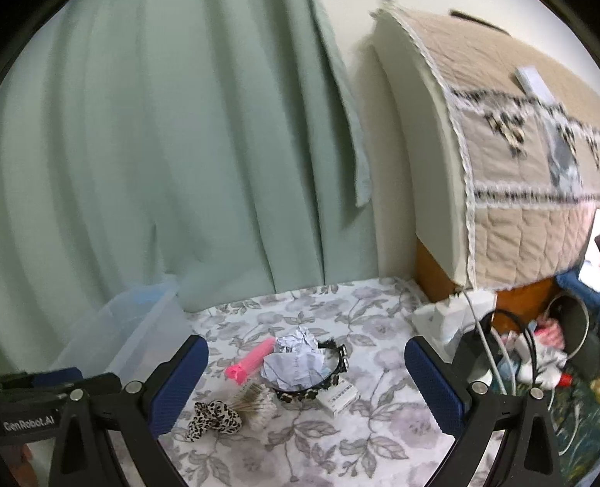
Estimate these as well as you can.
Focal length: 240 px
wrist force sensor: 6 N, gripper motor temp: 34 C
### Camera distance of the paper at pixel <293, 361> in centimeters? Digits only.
27.5

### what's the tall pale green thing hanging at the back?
a curtain

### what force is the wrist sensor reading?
The wrist force sensor reads 6 N.

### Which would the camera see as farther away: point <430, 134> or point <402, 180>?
point <402, 180>

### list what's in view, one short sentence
A curtain, a clear bin, a floral cloth, a few small items on the cloth, a quilted cover, some cables and two gripper jaws.

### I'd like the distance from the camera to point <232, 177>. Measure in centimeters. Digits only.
47.5

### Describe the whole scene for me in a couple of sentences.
A gripper with two dark jaws is facing a surface covered in a flower-patterned cloth, with a small cluster of items in the middle. A curtain hangs behind it and a translucent bin sits on the left. On the right there's a quilted beige cover with lace trim, above a jumble of cables and other clutter.

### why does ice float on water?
Ice is less dense than liquid water because its molecules spread out into an open crystal structure when it freezes.

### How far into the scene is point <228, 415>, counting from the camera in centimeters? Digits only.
23.4

